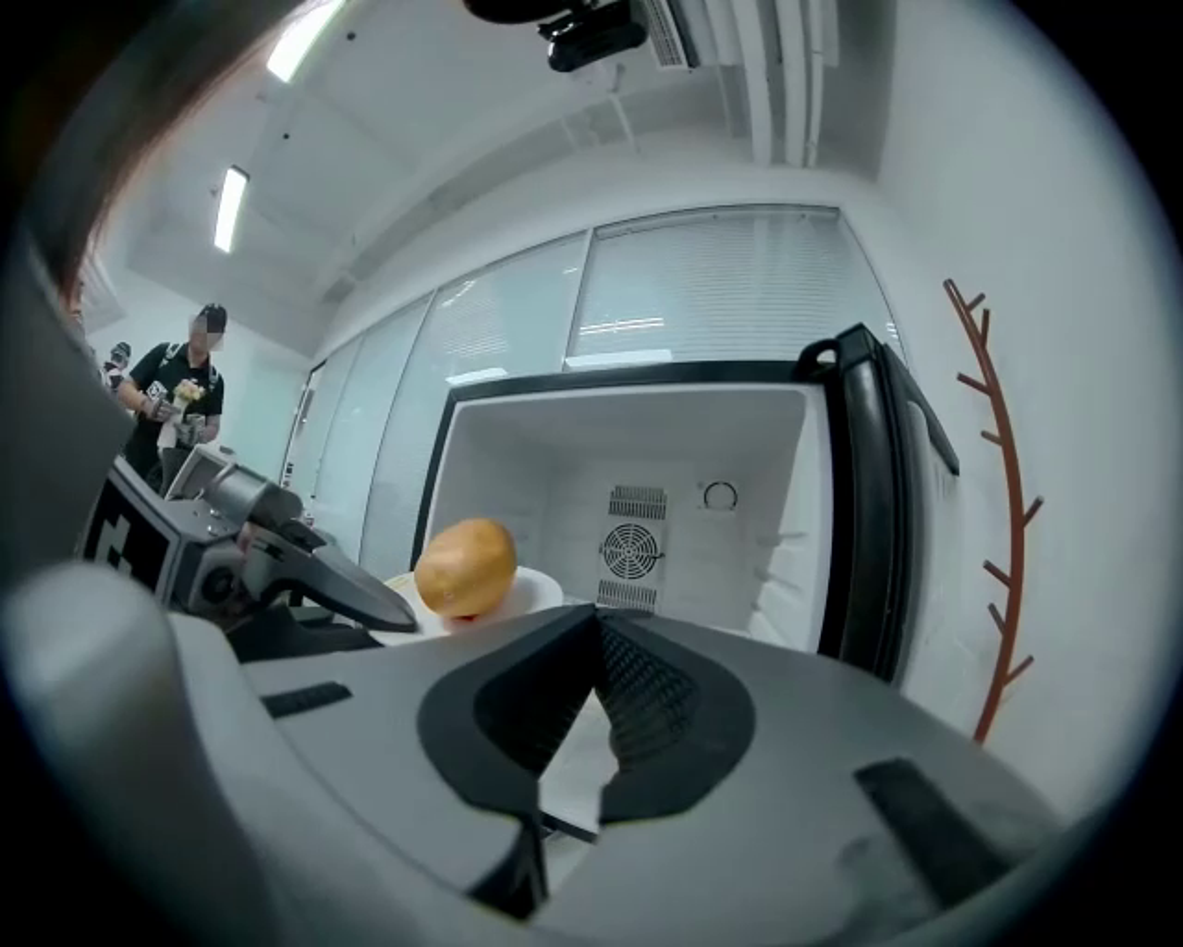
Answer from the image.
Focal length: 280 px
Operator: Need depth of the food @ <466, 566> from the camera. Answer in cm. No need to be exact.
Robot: 16 cm
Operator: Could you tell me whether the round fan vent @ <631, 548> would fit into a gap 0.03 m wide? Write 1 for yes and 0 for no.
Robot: 0
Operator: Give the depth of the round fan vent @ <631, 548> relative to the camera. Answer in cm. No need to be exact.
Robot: 40 cm
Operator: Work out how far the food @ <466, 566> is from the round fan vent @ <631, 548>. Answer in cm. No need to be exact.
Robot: 28 cm
